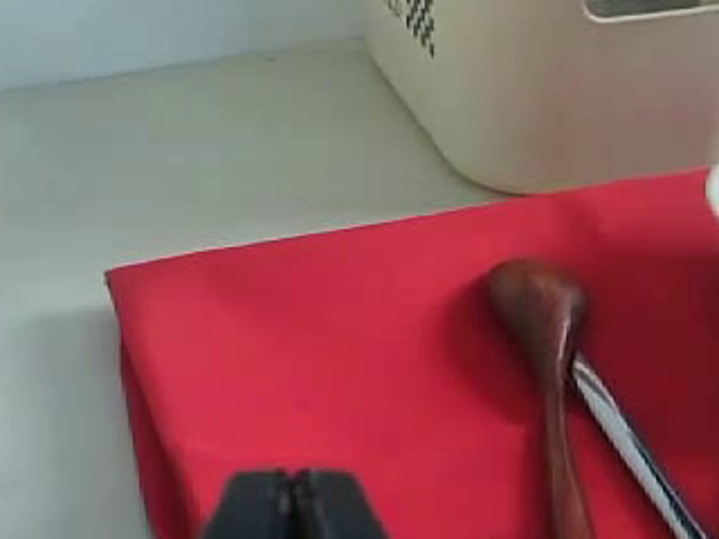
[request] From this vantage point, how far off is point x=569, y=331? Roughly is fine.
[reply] 43 centimeters
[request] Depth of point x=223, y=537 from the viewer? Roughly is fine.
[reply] 10 centimeters
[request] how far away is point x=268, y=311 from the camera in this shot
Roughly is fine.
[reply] 44 centimeters
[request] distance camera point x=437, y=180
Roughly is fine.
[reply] 56 centimeters
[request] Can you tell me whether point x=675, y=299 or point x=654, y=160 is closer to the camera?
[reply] point x=675, y=299
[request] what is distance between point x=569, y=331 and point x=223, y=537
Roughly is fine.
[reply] 34 centimeters
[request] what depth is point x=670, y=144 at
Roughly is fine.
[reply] 53 centimeters
